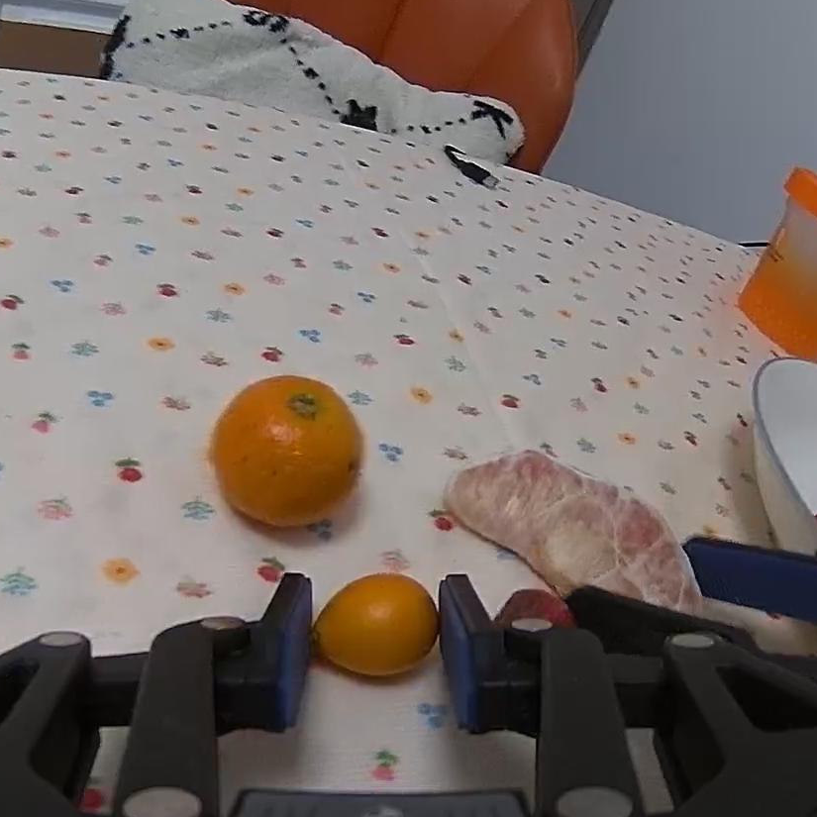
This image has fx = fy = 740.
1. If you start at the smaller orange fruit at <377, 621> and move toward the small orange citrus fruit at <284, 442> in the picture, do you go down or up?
up
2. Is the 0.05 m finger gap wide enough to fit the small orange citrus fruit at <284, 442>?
Yes.
